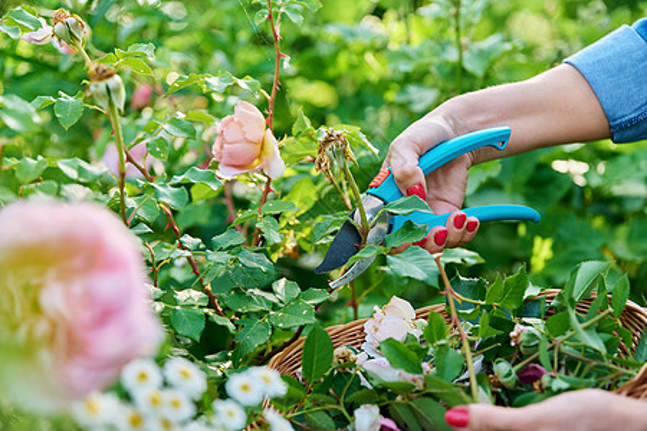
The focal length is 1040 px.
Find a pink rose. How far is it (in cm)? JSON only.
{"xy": [246, 144], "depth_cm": 88.8}
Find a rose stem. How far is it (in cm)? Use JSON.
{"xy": [460, 329], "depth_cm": 75.9}
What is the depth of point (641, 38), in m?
1.070
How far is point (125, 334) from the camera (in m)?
0.583
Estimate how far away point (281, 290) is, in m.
0.888
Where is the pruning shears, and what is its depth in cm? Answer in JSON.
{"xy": [393, 194], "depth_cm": 92.5}
